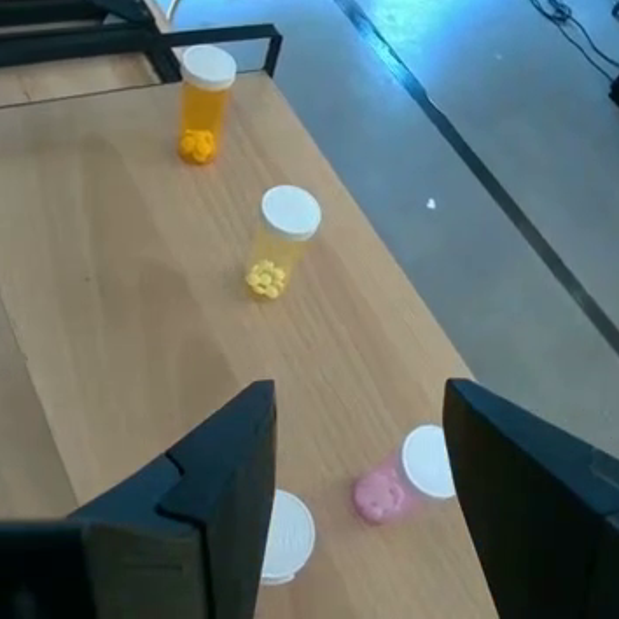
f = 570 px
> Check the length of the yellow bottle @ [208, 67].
6.4 centimetres
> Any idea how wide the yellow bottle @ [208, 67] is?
2.2 centimetres
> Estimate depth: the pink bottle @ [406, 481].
19.8 centimetres
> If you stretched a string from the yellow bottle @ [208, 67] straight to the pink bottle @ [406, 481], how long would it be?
21.3 centimetres
